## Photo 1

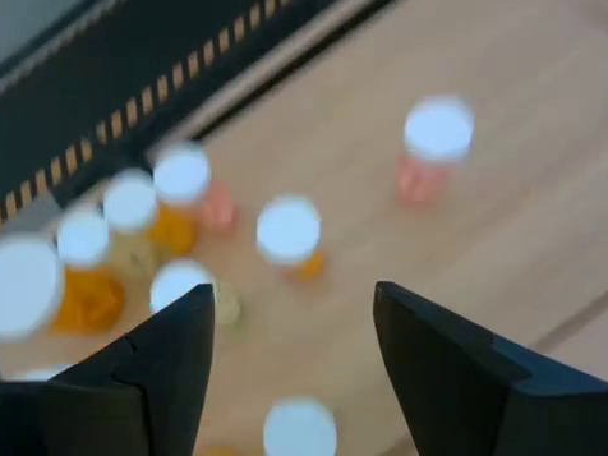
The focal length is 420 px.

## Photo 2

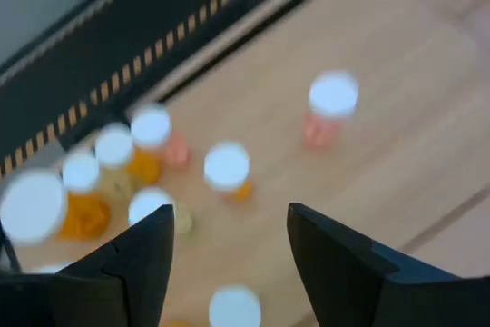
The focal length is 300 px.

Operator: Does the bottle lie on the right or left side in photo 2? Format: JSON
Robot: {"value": "right"}
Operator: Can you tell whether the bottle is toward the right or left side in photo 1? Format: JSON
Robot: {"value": "right"}
